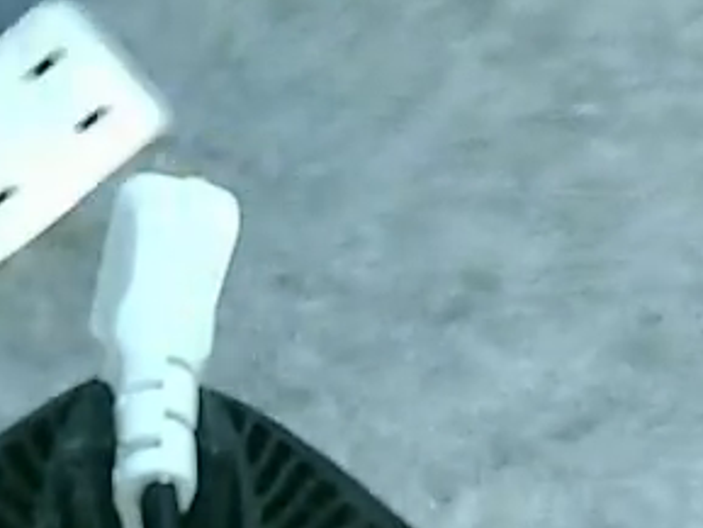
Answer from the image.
Operator: How far does the camera sit from the grey tabletop at (650,76)?
Robot: ~21.6 cm
Operator: Please report the distance between the lens and the white plug at (164,281).
Robot: ~13.1 cm
Operator: Estimate how far from the lens point (249,205) is.
Robot: ~21.6 cm
Operator: Let me know the depth of point (322,417).
Robot: ~22.7 cm
Operator: So how far away from us is point (117,346) in this picture?
Robot: ~12.8 cm
Operator: For point (64,361) and point (207,305), which is farther from the camera?
Robot: Point (64,361)
